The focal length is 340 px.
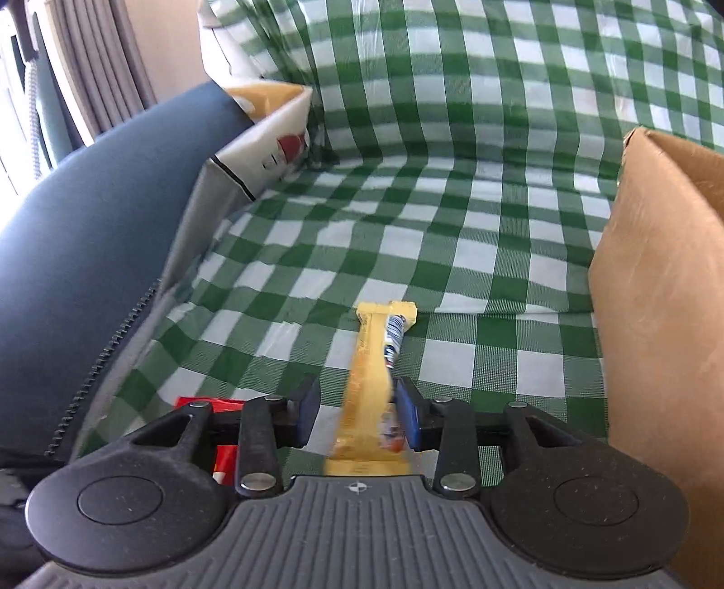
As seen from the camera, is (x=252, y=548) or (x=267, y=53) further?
(x=267, y=53)

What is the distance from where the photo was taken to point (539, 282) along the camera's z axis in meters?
0.23

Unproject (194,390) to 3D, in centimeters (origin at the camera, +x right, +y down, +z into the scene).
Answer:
(-11.6, 6.2, 21.6)

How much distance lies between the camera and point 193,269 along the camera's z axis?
0.29m

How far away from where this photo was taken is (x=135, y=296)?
0.785ft

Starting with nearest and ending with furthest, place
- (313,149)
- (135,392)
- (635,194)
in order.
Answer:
(635,194), (135,392), (313,149)

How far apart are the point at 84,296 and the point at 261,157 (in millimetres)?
226

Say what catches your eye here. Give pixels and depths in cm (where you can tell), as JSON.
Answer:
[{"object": "brown cardboard box", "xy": [656, 317]}, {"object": "red packet", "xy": [228, 405]}, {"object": "yellow bar", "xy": [371, 385]}, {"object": "printed cushion", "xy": [267, 141], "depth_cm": 30.4}]

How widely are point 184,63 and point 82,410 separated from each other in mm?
788

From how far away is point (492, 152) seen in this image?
346mm

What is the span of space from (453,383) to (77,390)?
265mm

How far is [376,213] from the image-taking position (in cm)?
32.5

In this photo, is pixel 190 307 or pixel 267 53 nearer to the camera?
pixel 190 307

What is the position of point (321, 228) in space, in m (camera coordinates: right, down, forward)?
(-0.034, -0.070, 0.309)

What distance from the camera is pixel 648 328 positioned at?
12.2 cm

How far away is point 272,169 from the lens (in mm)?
367

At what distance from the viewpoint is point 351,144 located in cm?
39.9

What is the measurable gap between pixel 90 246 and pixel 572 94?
1.587 ft
